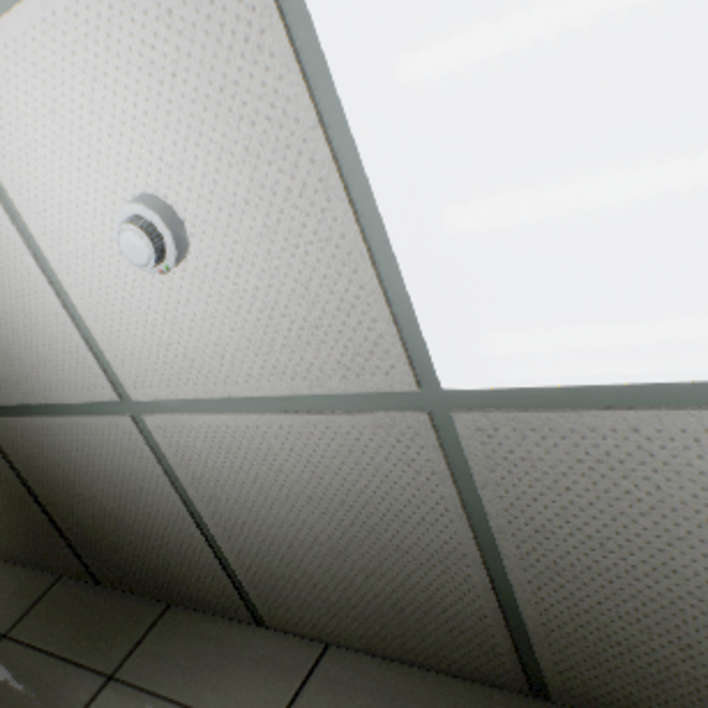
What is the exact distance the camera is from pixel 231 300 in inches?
65.5

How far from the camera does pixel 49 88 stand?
5.13 feet

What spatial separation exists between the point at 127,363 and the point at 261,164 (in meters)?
0.81

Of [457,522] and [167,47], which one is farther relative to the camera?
[457,522]

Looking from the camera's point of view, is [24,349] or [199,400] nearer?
[199,400]

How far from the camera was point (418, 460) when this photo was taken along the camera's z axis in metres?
1.67

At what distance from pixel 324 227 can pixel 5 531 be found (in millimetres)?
2708

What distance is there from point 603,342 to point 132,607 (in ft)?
7.72

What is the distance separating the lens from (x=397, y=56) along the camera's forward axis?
47.4 inches

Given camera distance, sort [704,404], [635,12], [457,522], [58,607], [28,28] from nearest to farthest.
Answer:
[635,12]
[704,404]
[28,28]
[457,522]
[58,607]

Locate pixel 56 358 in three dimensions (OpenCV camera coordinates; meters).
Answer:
(-0.91, 0.02, 2.16)

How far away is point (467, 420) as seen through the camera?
1537mm

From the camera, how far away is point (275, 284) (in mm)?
1574

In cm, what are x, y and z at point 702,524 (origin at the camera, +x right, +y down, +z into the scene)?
(62, 32, 141)

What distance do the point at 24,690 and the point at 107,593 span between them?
54 centimetres

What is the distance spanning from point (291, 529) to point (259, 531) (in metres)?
0.15

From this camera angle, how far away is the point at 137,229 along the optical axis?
1554mm

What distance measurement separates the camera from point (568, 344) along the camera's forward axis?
1.34 meters

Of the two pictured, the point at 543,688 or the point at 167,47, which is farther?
the point at 543,688

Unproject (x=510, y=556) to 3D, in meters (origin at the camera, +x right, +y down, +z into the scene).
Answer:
(0.35, 0.47, 1.70)

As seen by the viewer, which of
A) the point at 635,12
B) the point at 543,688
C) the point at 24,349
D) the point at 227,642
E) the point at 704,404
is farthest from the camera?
the point at 227,642

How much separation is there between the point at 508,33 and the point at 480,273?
1.21ft

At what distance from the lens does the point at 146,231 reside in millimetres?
1556
